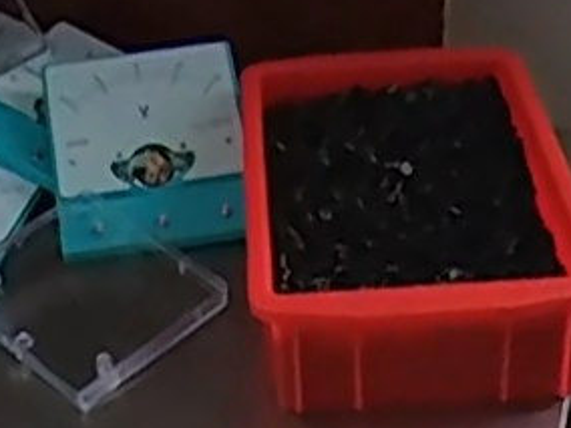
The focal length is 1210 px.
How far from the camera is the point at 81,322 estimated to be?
0.556 m

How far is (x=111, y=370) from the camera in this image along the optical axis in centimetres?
49.7

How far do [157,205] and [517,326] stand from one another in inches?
7.74

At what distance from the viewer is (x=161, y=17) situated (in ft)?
2.283

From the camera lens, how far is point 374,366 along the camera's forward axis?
18.10 inches

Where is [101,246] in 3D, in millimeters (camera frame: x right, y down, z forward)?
(-85, 15, 559)

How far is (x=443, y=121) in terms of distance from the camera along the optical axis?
56.7 centimetres

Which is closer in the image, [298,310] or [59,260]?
[298,310]

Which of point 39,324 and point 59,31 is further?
point 59,31

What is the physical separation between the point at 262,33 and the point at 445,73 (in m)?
0.131

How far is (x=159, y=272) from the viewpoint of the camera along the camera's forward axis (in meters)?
0.543

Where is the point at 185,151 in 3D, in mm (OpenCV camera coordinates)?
(-48, -30, 586)

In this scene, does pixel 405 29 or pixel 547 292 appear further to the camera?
pixel 405 29

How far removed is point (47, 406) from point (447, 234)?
181mm

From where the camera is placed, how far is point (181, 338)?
51.3 cm

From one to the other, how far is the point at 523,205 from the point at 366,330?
108 millimetres

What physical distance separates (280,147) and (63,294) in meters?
0.122

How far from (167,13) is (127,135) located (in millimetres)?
125

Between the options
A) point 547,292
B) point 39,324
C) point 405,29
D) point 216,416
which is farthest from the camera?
point 405,29

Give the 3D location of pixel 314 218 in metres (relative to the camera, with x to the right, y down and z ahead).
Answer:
(0.013, 0.002, 0.523)

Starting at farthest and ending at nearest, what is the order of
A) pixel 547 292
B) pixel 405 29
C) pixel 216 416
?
pixel 405 29 → pixel 216 416 → pixel 547 292

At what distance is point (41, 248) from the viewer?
57.1cm

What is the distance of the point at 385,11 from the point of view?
2.104 ft
